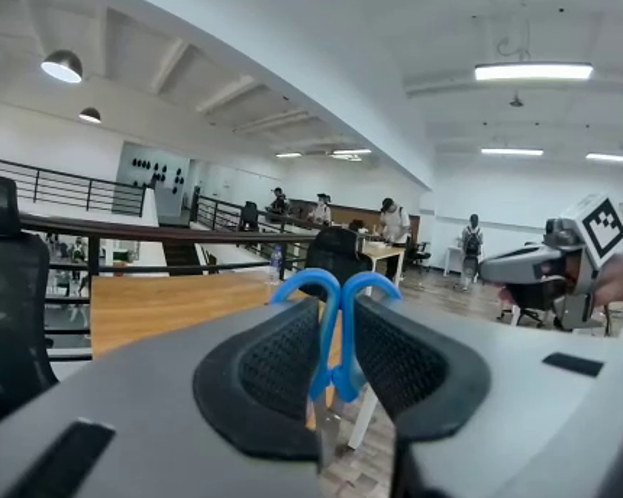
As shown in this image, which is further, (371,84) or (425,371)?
(371,84)

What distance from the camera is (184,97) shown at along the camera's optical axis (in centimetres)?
425.6

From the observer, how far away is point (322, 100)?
1652 mm

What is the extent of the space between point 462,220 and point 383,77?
419.0 centimetres

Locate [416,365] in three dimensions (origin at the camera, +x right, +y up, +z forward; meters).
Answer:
(0.036, -0.043, 0.071)

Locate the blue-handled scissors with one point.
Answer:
(341, 329)

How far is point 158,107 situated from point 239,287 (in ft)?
19.25

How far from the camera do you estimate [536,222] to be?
3.54 m

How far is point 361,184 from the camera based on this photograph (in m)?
6.01

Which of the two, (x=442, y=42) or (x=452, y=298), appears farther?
(x=452, y=298)

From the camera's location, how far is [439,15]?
1.30 meters

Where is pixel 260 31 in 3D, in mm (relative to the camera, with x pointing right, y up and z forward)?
(-417, 1474, 1036)

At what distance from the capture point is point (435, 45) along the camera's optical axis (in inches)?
70.36

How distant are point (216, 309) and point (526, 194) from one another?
20.348 ft

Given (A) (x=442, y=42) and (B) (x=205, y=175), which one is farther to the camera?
(B) (x=205, y=175)

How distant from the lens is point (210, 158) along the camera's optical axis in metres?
5.72

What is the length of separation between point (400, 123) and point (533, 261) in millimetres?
3726

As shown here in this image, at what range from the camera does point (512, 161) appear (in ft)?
12.27
